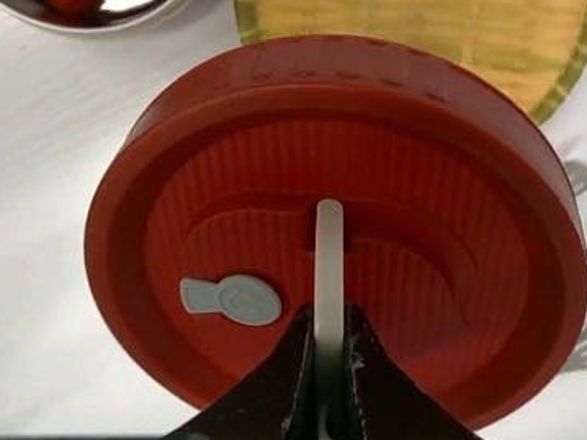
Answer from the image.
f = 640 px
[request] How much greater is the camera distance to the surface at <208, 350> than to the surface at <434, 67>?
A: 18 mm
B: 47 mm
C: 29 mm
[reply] B
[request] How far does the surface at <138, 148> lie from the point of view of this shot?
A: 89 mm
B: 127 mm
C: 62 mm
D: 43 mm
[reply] B
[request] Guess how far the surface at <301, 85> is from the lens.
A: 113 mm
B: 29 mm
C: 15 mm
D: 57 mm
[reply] A
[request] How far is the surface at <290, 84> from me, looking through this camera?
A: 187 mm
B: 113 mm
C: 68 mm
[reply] B
